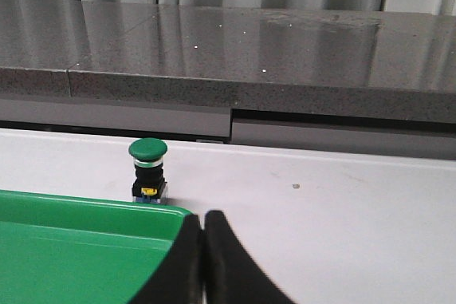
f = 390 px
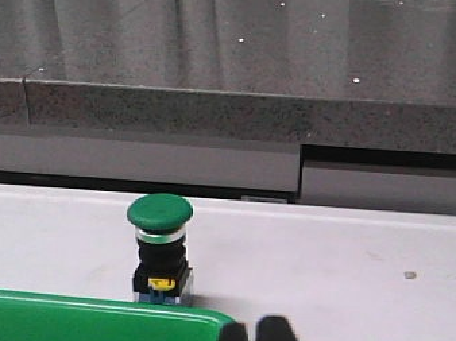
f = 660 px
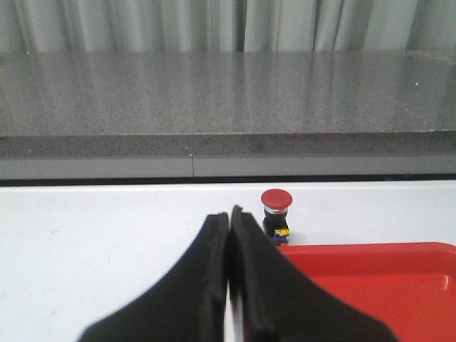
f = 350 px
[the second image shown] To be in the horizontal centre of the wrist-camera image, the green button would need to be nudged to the right.
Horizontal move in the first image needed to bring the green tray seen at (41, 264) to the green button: right.
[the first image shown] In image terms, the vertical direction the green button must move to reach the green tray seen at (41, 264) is down.
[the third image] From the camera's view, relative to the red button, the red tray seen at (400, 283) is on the right.
